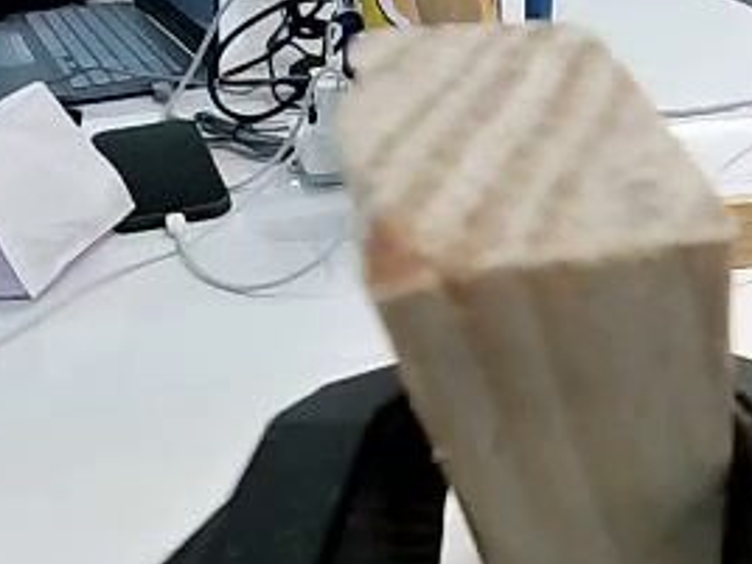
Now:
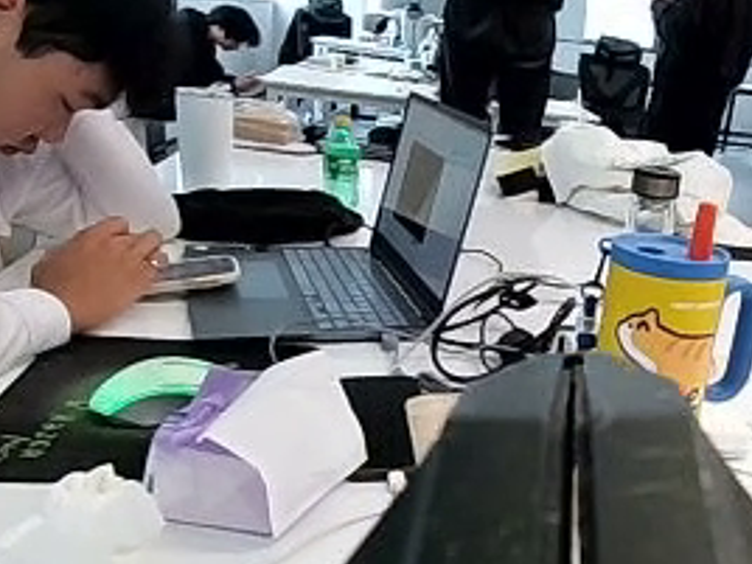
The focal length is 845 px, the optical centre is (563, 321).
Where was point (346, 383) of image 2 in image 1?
[102, 134]
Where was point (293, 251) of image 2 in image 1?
[39, 16]
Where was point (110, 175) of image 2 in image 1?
out of view
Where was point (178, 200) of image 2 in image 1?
out of view
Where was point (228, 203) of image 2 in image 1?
out of view
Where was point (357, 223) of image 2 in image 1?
out of view
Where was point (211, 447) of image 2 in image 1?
out of view
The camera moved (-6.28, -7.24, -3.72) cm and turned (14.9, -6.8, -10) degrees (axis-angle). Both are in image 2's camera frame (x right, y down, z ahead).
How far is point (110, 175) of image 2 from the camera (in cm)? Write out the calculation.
In image 1: out of view, so can't triangulate
Estimated depth ≈ 105.8 cm
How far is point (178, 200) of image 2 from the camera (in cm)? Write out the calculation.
In image 1: out of view, so can't triangulate
Estimated depth ≈ 117.9 cm
